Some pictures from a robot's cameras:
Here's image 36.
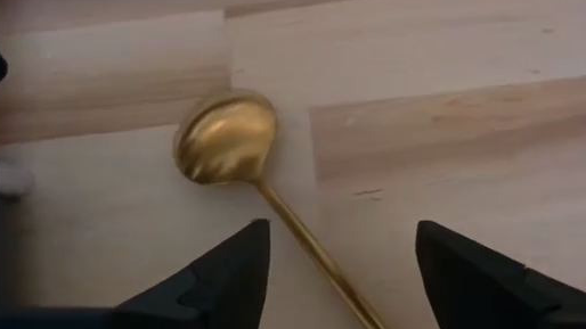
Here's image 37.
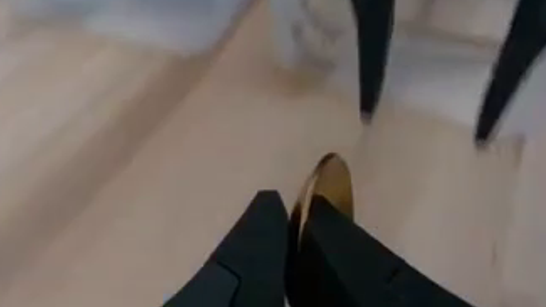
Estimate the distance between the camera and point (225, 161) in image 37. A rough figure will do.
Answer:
306 millimeters
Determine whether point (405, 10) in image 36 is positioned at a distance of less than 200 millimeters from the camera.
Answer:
Yes
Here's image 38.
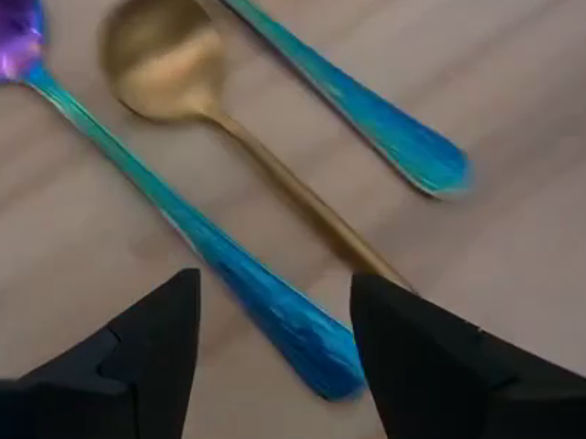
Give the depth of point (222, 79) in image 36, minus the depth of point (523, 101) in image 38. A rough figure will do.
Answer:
-27 millimeters
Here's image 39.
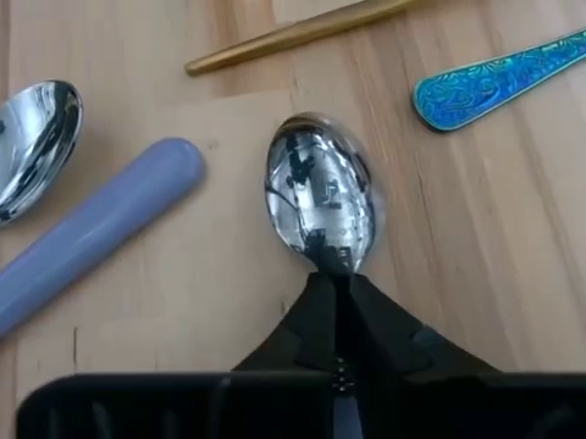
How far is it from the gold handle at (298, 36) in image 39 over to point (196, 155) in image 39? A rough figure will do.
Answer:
51 millimeters
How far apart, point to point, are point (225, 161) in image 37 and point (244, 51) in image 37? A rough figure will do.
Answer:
114 millimeters
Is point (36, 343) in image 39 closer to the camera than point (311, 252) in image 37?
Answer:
No
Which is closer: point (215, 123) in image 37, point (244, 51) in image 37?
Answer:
Point (215, 123) in image 37
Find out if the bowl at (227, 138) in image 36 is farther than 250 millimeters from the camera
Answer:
No
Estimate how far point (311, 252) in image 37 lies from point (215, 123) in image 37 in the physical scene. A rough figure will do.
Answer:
249 millimeters
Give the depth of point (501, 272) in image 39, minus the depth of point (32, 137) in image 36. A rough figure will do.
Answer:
-28 millimeters
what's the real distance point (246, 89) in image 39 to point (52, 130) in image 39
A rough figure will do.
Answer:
55 millimeters
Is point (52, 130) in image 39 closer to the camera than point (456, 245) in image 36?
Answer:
No
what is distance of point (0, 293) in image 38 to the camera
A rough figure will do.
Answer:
117 millimeters
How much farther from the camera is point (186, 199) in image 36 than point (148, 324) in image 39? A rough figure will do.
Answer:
22 millimeters
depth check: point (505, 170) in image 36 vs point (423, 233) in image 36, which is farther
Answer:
Point (505, 170) in image 36
